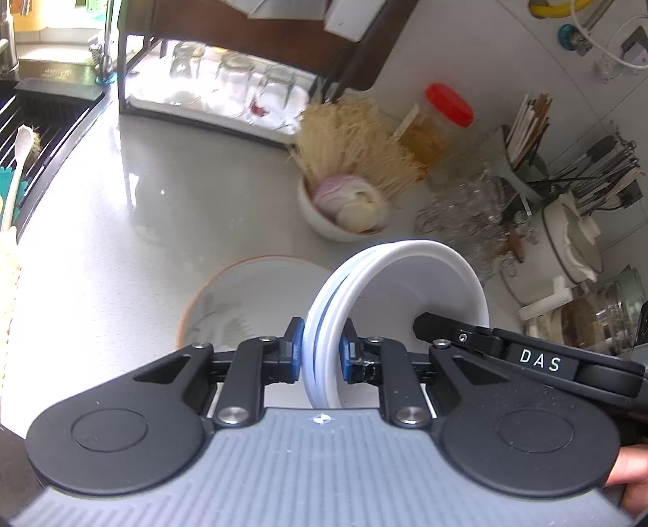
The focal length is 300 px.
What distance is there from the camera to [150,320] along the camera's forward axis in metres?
0.246

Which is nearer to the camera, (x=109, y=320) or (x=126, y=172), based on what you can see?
(x=109, y=320)

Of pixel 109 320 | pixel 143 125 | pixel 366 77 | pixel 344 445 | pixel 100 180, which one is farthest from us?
pixel 366 77

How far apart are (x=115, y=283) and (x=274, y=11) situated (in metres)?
0.318

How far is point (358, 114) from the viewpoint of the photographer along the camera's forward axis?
31.0cm

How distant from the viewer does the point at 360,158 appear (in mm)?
314

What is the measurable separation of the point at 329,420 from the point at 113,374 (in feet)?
0.781

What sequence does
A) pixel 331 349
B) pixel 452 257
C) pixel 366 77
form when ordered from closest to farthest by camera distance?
pixel 331 349
pixel 452 257
pixel 366 77

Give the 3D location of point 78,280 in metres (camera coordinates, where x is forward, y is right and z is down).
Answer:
(0.223, -0.232, 0.021)

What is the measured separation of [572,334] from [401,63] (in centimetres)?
58.9

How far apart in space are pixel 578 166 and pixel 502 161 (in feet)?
0.840

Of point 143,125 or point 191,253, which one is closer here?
point 191,253

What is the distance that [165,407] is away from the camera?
0.058m

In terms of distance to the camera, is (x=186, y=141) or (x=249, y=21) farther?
(x=186, y=141)

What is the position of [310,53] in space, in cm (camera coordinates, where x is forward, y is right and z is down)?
(31.8, -1.6, -24.9)

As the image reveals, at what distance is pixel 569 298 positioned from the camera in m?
0.397

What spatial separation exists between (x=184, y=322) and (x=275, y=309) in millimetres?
93

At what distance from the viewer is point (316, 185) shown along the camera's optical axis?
12.17 inches

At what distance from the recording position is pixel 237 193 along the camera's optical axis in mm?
347

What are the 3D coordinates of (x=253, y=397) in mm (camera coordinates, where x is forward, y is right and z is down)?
(68, -17, 34)

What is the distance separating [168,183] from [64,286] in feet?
0.533

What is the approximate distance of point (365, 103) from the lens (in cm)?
32.1

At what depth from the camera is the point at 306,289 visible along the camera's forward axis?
29.8 cm
